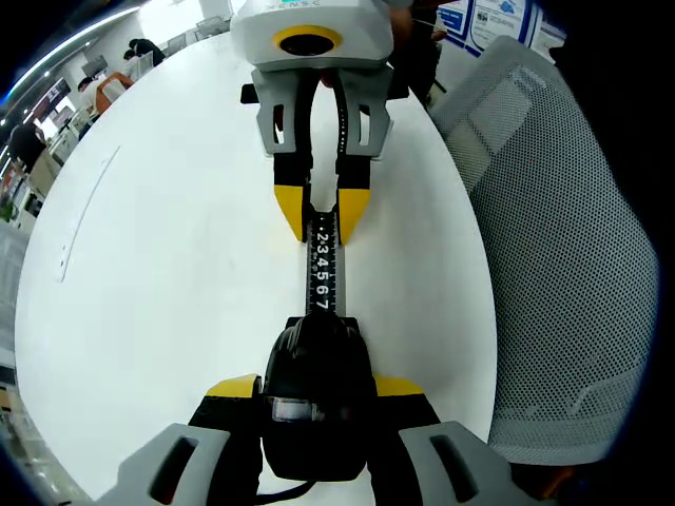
(1) What is the depth separation between the tape measure at (316, 390) and the spot at (299, 217), the farther of the two? No need to be exact. Say it as you would aloud.
Solution: nine centimetres
(2) How far away from the viewer does the spot at (500, 240) sit? No need to be exact. Say it as you would aloud.
Solution: eighteen centimetres
(3) From where this photo was taken, how far away is the spot at (383, 339)? No need to be exact. Say it as you would aloud.
Solution: sixteen centimetres
(4) Is the spot at (447, 116) at a shallower depth than the spot at (461, 370)?
Solution: no
(5) i need the depth for the spot at (240, 252)
No need to be exact. Say it as you would aloud.
Solution: eighteen centimetres
(6) i need the depth for the spot at (482, 254)
No need to be exact. Say it as you would aloud.
Solution: eighteen centimetres
